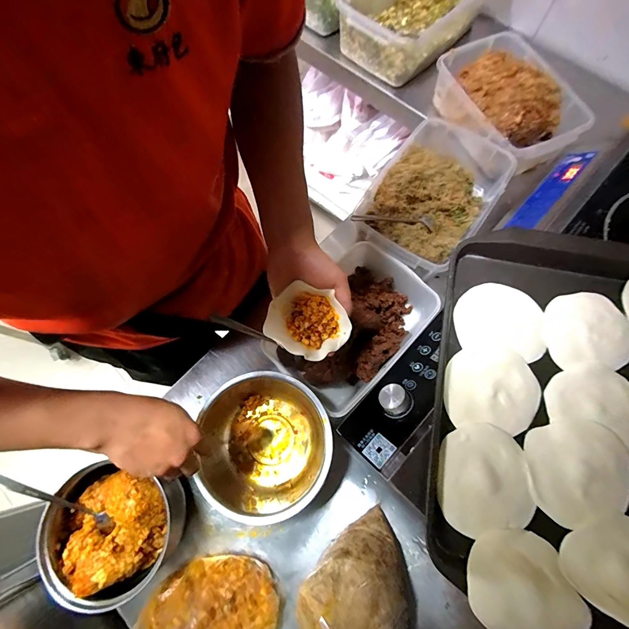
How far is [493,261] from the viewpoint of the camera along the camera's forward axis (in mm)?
448

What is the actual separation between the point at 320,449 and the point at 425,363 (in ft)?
0.75

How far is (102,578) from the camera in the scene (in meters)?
0.46

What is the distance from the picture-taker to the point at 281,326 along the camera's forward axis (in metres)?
0.42

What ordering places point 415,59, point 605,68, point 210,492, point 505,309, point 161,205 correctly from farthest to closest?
1. point 605,68
2. point 415,59
3. point 210,492
4. point 505,309
5. point 161,205

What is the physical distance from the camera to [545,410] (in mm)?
389

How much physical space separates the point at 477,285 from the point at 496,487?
0.780ft

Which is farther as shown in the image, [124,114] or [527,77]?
[527,77]

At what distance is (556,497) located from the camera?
0.36 meters

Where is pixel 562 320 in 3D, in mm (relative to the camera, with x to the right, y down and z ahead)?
(314, 8, 415)

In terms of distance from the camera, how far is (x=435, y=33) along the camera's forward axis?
2.596ft

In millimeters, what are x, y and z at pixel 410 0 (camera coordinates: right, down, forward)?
(255, -832, 870)

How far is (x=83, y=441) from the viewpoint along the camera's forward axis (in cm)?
32.8

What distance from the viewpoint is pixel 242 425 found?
58.4cm

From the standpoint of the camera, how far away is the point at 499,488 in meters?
0.36

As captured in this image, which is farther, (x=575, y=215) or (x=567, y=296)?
(x=575, y=215)

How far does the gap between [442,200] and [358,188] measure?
0.54 meters

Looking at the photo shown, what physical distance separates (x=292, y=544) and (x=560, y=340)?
496 mm

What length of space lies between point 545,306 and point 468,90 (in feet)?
1.74

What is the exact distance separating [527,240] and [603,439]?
251 millimetres

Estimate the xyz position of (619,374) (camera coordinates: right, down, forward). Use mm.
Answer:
(372, 74, 400)

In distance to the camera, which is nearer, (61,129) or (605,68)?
(61,129)

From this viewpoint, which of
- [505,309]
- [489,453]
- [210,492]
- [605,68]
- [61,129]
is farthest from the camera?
[605,68]
